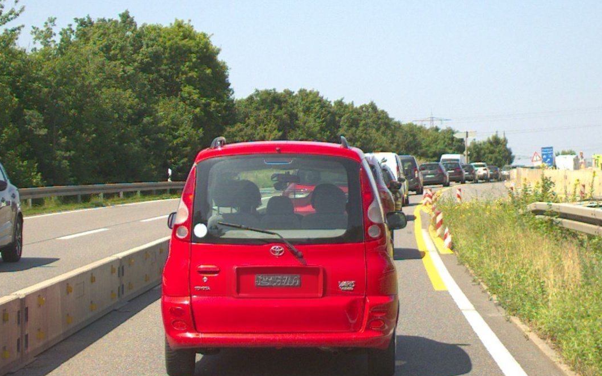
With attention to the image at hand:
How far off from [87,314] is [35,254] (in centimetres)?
1444

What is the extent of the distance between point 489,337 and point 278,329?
4.43 meters

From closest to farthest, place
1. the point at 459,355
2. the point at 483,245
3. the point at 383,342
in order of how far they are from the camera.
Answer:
1. the point at 383,342
2. the point at 459,355
3. the point at 483,245

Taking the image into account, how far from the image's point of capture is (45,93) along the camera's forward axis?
76.7m

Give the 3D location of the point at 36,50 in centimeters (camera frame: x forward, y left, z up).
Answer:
(6624, 901, 464)

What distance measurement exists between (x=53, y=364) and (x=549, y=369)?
369 cm

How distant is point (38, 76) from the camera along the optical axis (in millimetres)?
75581

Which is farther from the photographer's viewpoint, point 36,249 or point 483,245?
point 36,249

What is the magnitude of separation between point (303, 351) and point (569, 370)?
7.65 ft

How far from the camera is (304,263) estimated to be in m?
13.0

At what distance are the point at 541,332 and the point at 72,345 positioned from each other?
4.04 m

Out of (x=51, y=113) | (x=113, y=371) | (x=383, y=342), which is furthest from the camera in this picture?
(x=51, y=113)

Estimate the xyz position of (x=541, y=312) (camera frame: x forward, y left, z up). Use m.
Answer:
(17.57, -2.17, -1.12)

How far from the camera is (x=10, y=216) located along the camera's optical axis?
91.0 feet

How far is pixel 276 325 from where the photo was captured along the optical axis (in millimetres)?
12798

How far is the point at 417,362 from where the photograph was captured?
14787 millimetres

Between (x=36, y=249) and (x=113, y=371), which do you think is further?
(x=36, y=249)

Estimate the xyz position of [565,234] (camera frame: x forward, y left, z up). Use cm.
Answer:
(2447, -334, -58)

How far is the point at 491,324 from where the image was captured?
1811 cm

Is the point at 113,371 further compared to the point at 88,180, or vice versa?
the point at 88,180

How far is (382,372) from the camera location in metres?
13.1

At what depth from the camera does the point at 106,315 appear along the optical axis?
18112 millimetres

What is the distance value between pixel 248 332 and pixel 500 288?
1026 centimetres
